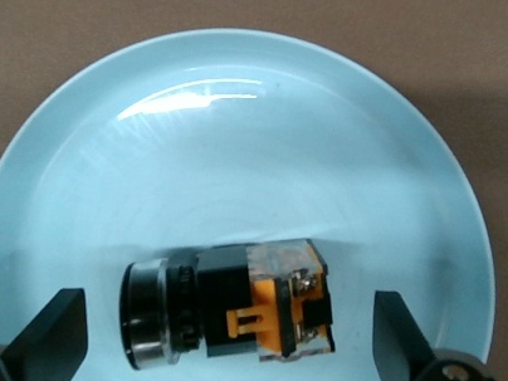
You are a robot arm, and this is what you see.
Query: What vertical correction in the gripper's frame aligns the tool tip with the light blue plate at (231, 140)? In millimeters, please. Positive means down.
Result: -58
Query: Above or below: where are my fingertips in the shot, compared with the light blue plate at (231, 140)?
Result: below
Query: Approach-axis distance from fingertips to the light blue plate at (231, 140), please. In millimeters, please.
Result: 21
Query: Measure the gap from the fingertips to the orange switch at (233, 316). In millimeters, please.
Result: 15
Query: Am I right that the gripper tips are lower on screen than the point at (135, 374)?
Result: no
